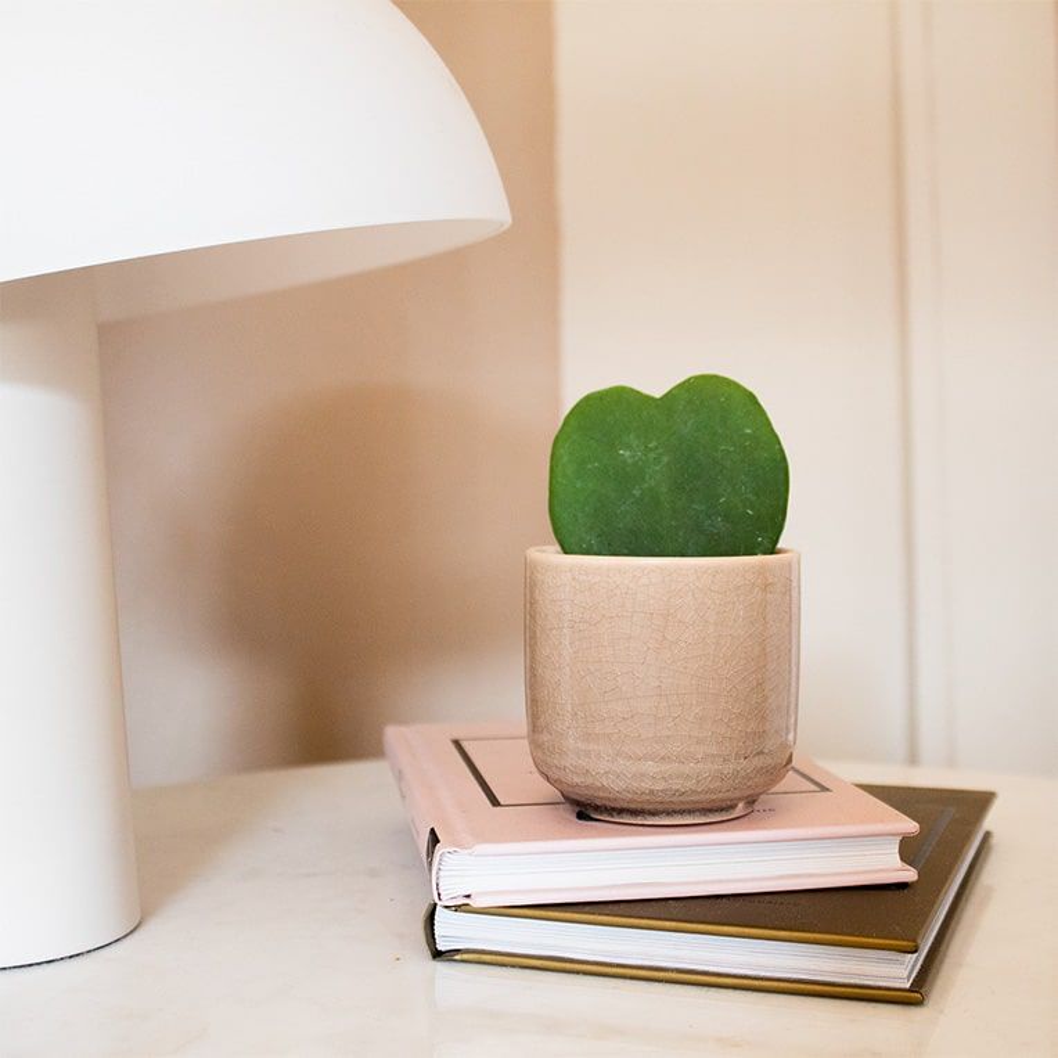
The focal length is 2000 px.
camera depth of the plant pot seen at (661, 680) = 0.58 m
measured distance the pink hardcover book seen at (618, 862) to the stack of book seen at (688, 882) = 0.02 m
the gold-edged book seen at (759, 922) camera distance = 0.55 m
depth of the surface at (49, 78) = 0.49 m
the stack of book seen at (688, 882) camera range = 0.57 m
